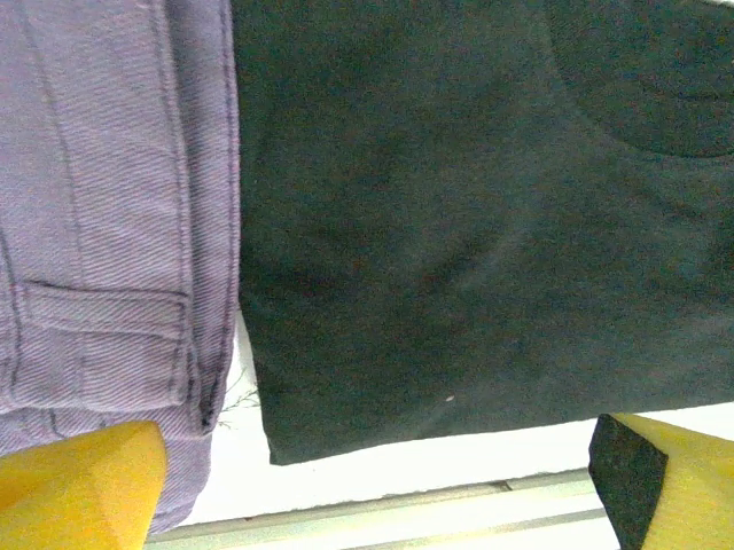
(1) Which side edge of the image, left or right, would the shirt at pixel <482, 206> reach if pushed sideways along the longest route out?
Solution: Left.
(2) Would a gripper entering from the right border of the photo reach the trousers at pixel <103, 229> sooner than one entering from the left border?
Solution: No.
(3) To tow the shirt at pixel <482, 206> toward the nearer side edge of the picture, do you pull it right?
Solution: Yes.
